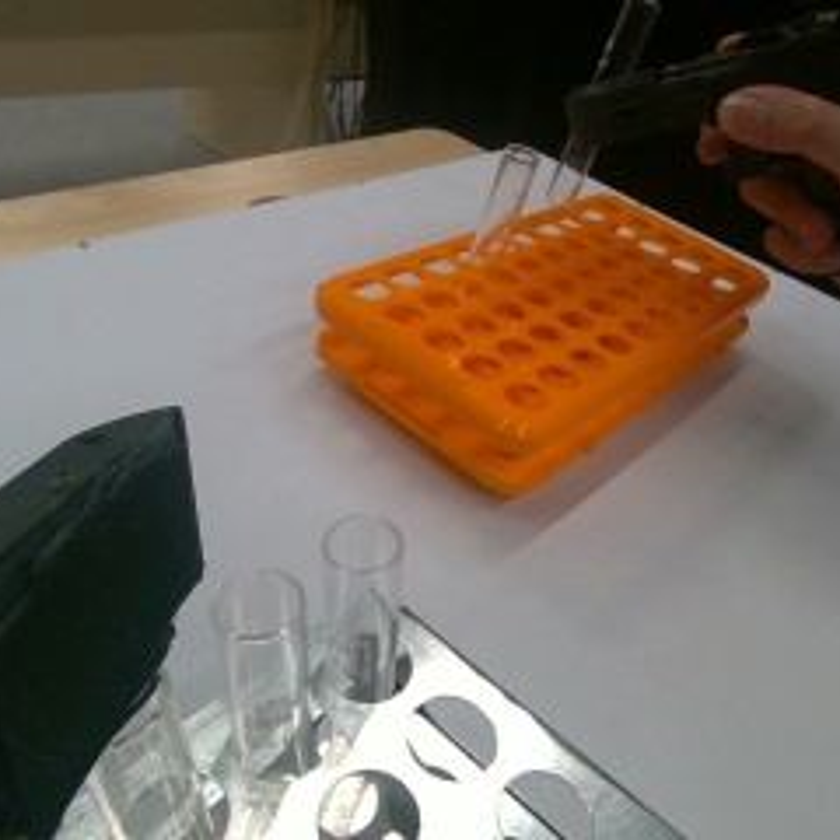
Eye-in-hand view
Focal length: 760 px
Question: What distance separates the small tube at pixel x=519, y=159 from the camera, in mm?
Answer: 310 mm

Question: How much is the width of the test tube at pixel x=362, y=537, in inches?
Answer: 0.5 in

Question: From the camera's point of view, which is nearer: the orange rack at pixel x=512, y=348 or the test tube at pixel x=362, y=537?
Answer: The test tube

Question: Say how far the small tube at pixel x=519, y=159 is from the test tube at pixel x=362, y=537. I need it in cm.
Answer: 21.2 cm

